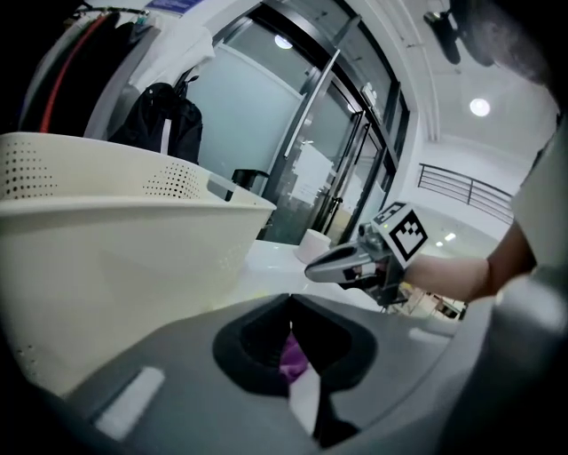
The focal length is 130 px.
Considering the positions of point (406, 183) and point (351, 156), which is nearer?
point (351, 156)

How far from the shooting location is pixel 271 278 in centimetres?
30.7

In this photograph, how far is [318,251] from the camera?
0.407m

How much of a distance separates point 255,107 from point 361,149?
56.43 inches

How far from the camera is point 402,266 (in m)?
0.140

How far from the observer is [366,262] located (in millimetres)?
167

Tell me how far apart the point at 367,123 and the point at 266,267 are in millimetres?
2332

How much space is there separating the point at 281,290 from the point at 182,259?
0.270 metres

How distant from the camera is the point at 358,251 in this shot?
0.195 m

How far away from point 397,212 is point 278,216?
1212mm

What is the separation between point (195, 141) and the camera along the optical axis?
36.7 cm

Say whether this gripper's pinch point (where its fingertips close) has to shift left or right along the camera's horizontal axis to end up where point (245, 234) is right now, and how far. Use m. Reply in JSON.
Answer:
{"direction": "left", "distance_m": 0.056}

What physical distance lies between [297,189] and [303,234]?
577 mm

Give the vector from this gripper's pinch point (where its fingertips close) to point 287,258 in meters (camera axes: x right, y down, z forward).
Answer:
(-0.010, 0.037, 0.288)

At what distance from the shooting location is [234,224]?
0.380ft

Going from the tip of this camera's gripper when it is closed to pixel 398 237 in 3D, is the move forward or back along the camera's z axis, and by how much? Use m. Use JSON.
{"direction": "forward", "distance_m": 0.031}

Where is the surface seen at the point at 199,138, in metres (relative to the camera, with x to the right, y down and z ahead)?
(-0.324, -0.331, 0.382)

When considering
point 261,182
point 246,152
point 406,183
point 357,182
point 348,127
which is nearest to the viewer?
point 246,152

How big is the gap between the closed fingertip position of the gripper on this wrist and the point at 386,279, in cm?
13.6

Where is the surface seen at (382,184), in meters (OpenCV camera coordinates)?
(2.101, -0.980, 2.542)

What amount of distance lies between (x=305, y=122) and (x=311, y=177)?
551 mm

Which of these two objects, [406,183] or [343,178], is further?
[406,183]

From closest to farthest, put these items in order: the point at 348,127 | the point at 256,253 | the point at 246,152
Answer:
the point at 256,253
the point at 246,152
the point at 348,127

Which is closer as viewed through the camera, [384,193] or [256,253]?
[256,253]

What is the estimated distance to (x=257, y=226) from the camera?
17.3cm

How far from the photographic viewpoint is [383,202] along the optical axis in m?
2.659

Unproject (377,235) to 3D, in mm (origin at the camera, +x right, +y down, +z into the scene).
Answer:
(135, 11, 179)
